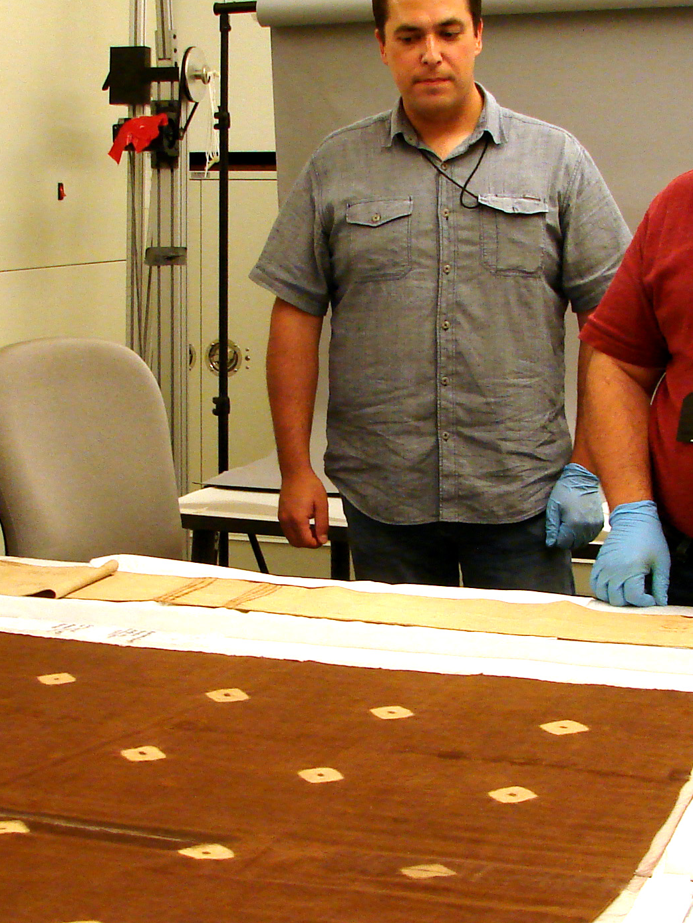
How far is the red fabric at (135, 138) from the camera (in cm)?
411.3
